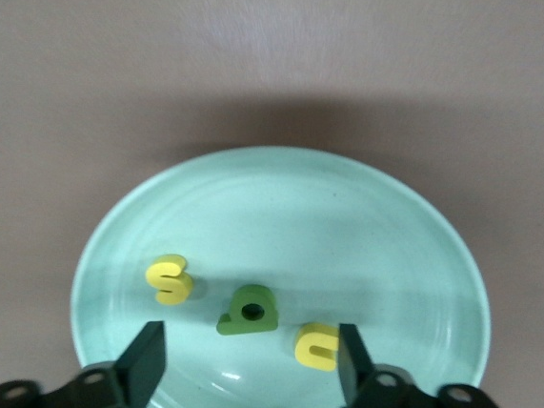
Which of the small letters at pixel (x=248, y=311) and the surface at (x=509, y=43) is at the front, depth-wise? Not visible? Then just say null.

surface at (x=509, y=43)

please estimate depth for the green plate at pixel (x=371, y=222)
Measure in mm. Leave out the unit. Not visible? Then just say null.

173

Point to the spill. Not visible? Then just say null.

null

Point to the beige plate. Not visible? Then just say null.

null

